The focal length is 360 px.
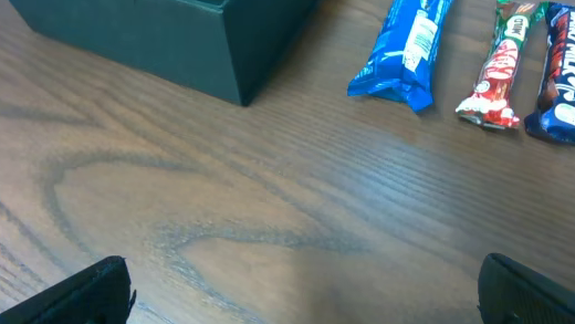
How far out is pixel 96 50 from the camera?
0.918 feet

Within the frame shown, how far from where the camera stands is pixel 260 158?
23.0 cm

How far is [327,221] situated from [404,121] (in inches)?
3.56

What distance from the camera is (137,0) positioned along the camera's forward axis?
0.212 metres

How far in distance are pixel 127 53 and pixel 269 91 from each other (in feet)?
0.352

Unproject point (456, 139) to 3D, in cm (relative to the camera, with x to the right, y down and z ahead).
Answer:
(11.0, -1.5, 23.1)

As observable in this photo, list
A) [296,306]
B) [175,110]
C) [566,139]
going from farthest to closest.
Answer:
[175,110] → [566,139] → [296,306]

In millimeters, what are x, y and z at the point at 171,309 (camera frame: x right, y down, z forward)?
(-59, 75, 185)

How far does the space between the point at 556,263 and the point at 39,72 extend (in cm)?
36.9

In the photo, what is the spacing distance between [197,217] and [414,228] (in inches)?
4.89

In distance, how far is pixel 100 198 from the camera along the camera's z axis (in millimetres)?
220

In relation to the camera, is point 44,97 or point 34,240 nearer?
point 34,240

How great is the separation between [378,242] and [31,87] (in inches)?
10.68

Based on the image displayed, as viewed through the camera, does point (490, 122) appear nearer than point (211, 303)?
No

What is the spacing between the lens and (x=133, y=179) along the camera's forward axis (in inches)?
8.90

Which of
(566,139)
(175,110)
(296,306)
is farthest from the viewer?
(175,110)

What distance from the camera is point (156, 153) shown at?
0.773ft

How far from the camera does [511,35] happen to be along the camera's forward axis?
237mm

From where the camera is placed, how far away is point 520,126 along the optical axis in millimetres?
233

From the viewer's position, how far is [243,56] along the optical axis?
0.233 m

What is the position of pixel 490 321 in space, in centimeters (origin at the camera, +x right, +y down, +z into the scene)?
(5.1, 4.0, 8.8)

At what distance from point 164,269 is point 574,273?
218mm
